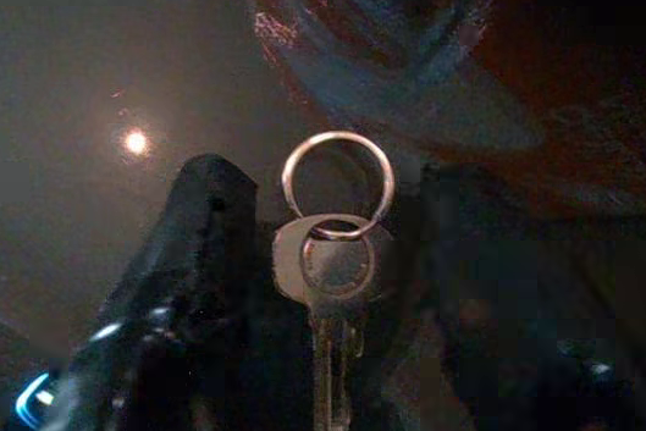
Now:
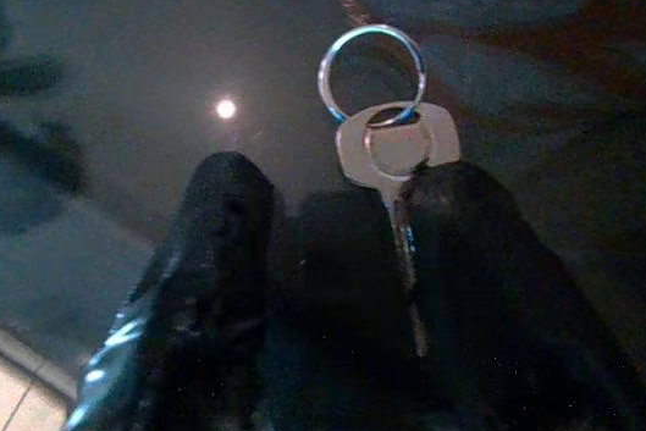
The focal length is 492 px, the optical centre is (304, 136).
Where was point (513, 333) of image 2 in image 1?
on the gripper
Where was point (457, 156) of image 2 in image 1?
on the gripper
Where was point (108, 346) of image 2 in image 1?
on the gripper
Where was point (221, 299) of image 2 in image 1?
on the gripper
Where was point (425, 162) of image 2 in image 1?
on the gripper
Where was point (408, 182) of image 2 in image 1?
on the gripper
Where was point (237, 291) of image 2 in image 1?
on the gripper
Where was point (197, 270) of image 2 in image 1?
on the gripper
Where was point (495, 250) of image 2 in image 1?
on the gripper
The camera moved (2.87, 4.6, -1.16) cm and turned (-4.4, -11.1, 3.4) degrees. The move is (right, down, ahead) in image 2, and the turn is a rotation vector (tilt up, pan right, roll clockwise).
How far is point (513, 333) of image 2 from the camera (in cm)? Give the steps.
Match in image 1: it moves with the camera, so can't triangulate
Depth ≈ 6.1 cm
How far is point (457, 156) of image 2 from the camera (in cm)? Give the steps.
Match in image 1: it moves with the camera, so can't triangulate
Depth ≈ 9.9 cm
